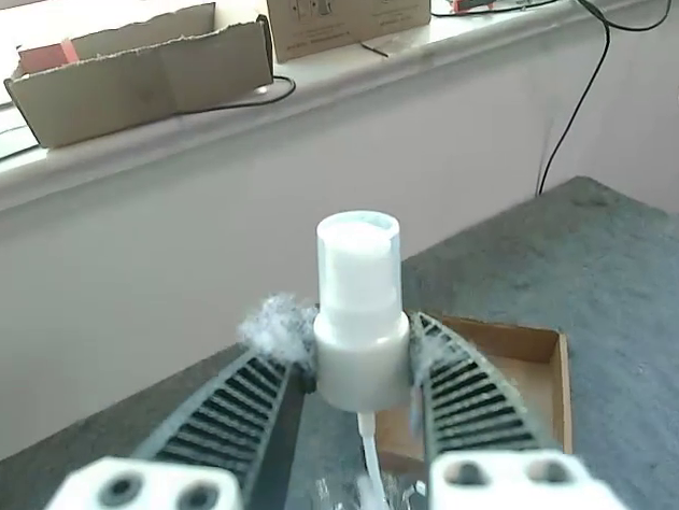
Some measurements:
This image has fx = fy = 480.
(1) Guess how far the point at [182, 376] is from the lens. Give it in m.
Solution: About 0.525m.
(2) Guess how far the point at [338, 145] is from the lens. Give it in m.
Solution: About 0.499m.
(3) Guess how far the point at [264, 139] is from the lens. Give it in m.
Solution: About 0.457m.
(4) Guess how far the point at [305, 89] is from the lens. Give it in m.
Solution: About 0.421m.
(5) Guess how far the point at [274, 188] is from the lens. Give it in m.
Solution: About 0.487m.
